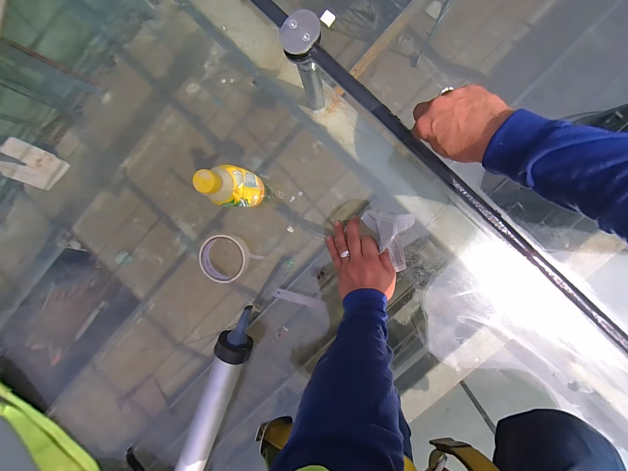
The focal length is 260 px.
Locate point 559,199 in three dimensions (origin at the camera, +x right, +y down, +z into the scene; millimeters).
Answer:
(232, -34, 250)

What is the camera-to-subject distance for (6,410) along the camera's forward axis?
0.643 meters

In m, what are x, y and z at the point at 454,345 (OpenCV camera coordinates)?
(0.501, 0.391, 0.945)

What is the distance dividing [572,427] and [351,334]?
35.8cm

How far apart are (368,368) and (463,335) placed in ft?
2.722

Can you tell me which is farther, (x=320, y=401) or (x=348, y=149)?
(x=348, y=149)

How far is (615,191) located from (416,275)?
0.952 feet

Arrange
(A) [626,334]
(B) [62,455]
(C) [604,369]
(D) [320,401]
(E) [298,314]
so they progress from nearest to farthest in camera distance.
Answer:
(D) [320,401], (A) [626,334], (B) [62,455], (C) [604,369], (E) [298,314]

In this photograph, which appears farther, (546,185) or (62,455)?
(62,455)

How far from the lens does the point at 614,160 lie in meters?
0.208

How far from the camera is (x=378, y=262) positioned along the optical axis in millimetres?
436

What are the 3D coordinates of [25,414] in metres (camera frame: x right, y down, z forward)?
(-0.701, 0.434, 0.643)

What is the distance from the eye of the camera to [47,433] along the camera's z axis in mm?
632

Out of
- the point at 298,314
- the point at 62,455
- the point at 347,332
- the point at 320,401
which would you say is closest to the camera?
the point at 320,401

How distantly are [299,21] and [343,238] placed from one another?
1.230 ft

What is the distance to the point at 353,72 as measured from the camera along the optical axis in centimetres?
96.1

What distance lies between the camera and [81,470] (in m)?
0.619

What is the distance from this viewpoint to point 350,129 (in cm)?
76.3

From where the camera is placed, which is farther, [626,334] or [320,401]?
[626,334]

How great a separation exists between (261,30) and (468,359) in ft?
4.022

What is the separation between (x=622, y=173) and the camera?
20.4 cm

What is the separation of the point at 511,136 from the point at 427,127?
9.0 centimetres

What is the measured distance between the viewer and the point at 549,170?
0.240 meters
